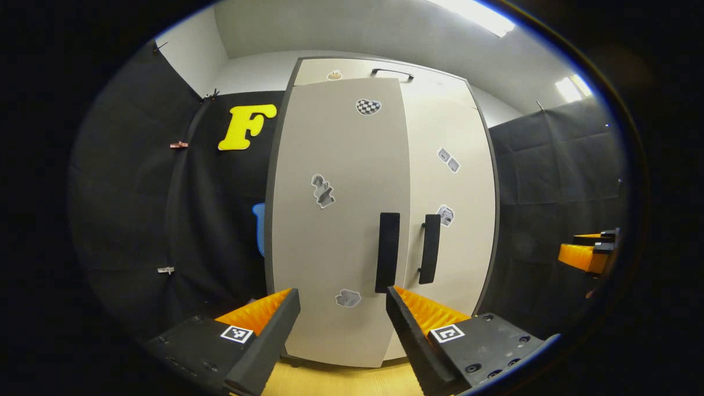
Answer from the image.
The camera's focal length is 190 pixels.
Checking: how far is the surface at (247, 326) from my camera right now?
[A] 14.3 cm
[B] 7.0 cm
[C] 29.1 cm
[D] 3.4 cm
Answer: B
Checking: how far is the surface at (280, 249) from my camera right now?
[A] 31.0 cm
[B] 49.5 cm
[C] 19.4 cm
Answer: A
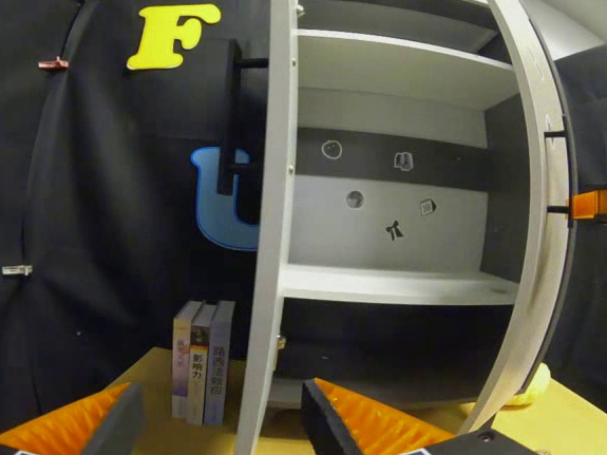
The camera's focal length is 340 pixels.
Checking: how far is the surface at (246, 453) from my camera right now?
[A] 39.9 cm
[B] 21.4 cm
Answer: B
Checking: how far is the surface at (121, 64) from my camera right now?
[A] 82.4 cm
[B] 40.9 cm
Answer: A
